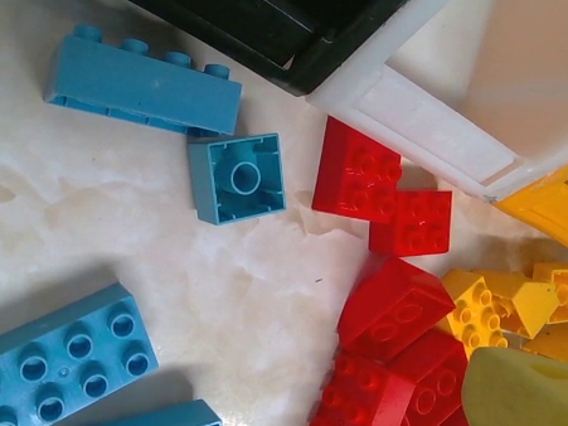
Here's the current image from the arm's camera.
Is the white bin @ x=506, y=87 positioned to the left or right of the gripper in this frame?
Options: right | left
Answer:
right
fingertips—the square blue brick @ x=238, y=185 distance?
Options: 5.4 centimetres | 11.0 centimetres
Answer:
11.0 centimetres
Distance, please: fingertips to the light blue lego @ x=48, y=368.
Options: 5.9 centimetres | 3.7 centimetres | 9.5 centimetres | 15.4 centimetres
Answer:
9.5 centimetres
